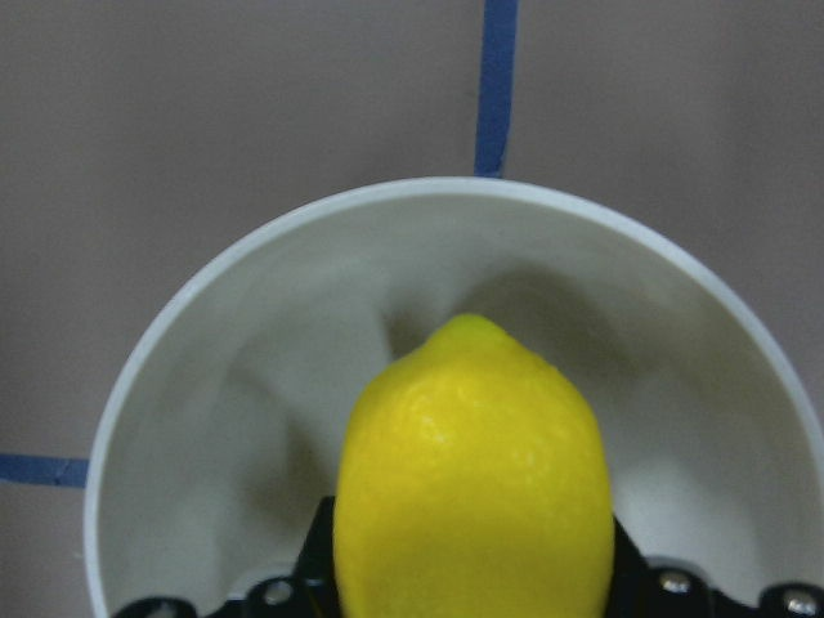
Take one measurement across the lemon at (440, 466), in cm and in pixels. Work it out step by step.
Actual size ~ 5.6 cm
Edges: (340, 466), (607, 466)
Size in pixels = 607 - 340 = 267 px
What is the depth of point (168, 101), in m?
0.188
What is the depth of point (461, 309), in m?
0.173
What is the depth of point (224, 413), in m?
0.155
